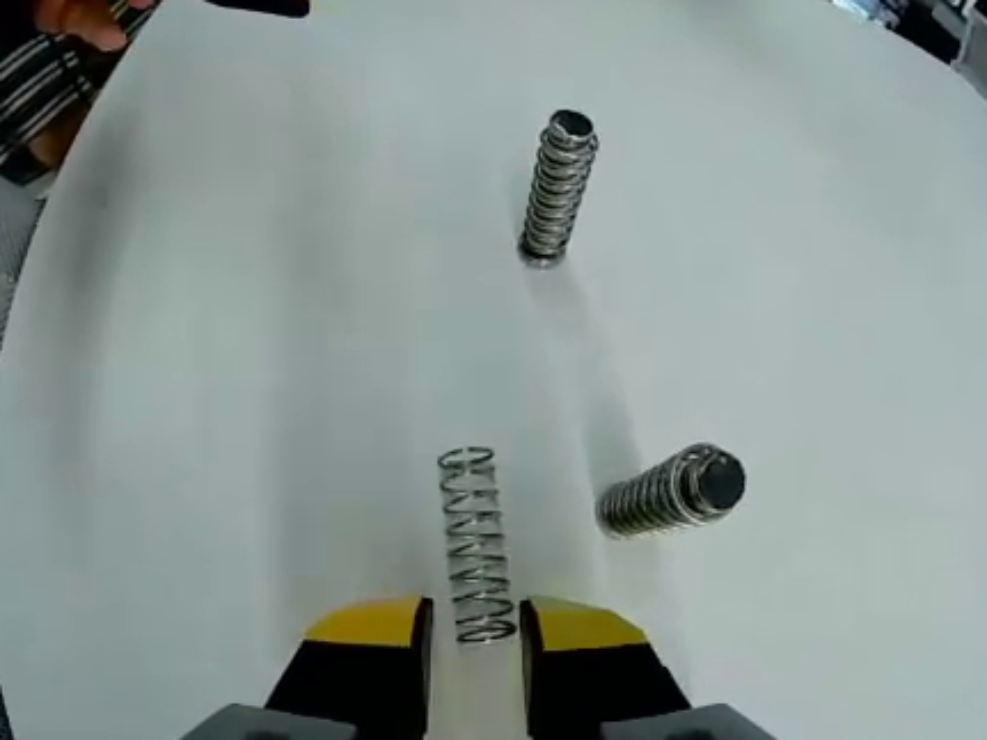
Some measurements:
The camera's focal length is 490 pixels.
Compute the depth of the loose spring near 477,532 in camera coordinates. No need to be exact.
About 0.13 m.
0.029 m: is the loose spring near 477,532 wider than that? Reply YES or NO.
NO.
